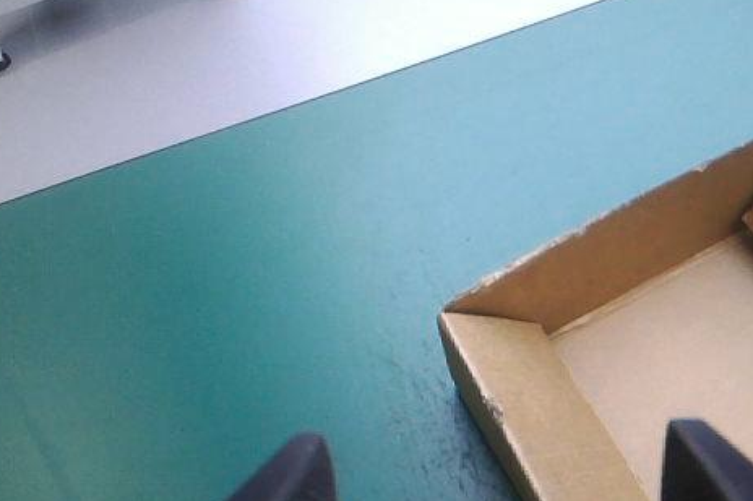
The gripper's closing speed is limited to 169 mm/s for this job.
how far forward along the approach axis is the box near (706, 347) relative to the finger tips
37.5 centimeters
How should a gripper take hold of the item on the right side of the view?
Gently pinch one of its upright walls.
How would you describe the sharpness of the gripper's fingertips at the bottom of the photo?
The fingertips appear dark and blurred, as they are out of focus.
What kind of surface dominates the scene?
The scene is dominated by a flat, teal-green surface with some dark scuff marks.
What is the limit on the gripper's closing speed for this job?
169 mm/s
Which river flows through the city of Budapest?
The Danube flows through Budapest.
